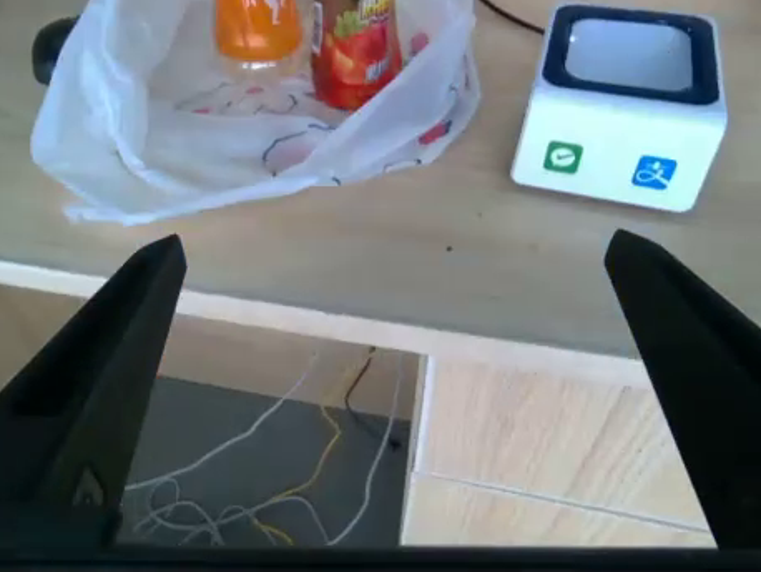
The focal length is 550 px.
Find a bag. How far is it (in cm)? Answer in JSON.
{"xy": [163, 107], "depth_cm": 37.8}
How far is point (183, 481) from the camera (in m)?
1.189
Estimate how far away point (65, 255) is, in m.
0.289
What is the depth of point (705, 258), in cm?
29.0
